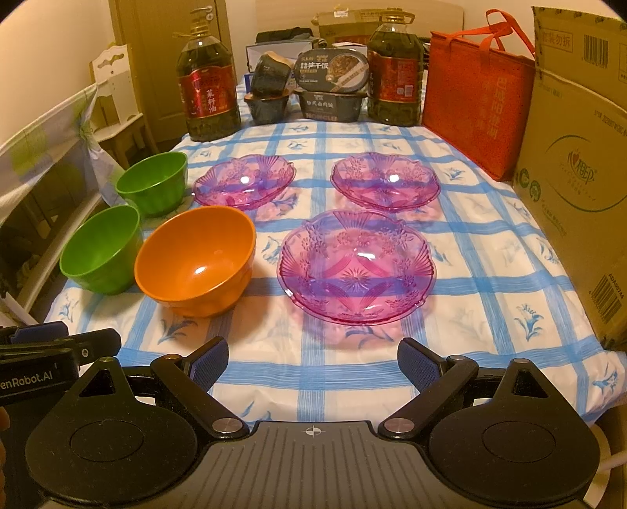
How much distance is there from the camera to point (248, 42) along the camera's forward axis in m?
1.49

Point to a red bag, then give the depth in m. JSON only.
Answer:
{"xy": [475, 93], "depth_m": 0.475}

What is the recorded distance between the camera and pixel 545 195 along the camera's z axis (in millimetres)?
388

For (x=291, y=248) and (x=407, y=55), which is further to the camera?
(x=407, y=55)

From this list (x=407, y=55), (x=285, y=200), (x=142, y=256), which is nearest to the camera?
(x=142, y=256)

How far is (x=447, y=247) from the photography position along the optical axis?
38.8 centimetres

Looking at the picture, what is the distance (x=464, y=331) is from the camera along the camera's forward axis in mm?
298

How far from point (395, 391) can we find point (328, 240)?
8.44 inches

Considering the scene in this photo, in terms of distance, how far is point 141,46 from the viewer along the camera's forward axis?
4.143 ft

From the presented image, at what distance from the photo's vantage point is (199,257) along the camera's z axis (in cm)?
37.4

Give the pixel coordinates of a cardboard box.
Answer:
[576,165]

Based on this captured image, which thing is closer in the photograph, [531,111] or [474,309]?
[474,309]

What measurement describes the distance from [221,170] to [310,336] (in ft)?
1.24

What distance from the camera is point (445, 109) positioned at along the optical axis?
23.64 inches

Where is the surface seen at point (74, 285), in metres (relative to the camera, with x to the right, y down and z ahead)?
(-0.409, 0.025, 0.377)

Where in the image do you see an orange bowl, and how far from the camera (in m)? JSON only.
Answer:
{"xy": [195, 260], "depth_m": 0.372}

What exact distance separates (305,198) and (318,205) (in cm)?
3.0

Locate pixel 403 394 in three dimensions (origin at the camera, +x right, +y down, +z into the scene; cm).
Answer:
(8.8, 12.1, 25.7)

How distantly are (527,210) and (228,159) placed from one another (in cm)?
65.0

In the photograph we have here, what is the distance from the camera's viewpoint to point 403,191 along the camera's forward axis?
0.49 metres
